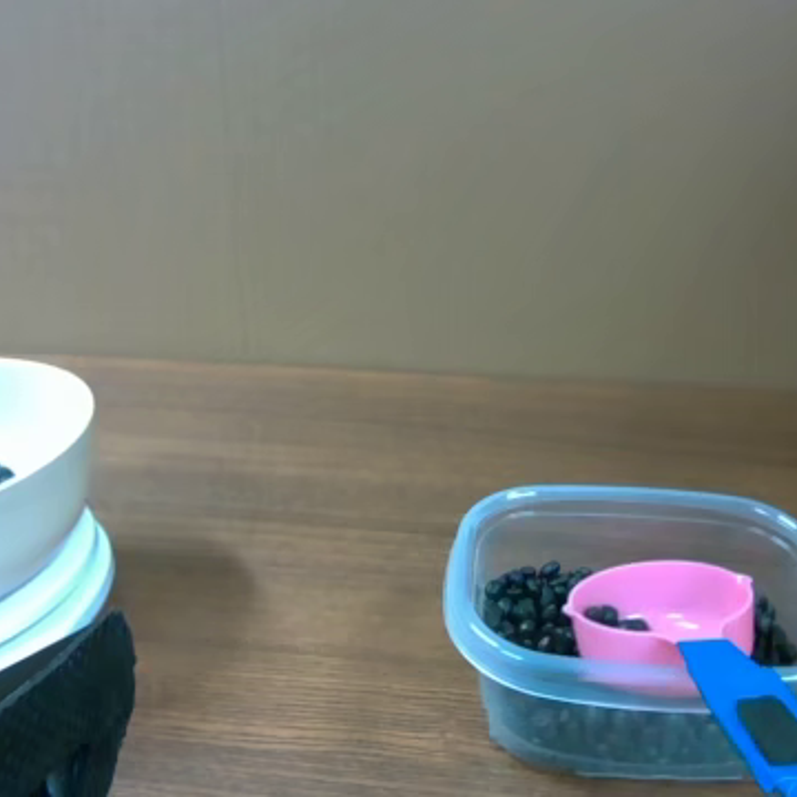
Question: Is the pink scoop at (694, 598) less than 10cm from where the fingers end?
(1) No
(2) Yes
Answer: (1)

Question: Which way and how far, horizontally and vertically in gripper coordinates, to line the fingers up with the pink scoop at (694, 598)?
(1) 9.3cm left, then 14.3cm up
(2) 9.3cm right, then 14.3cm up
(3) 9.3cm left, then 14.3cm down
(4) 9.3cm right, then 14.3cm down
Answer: (4)

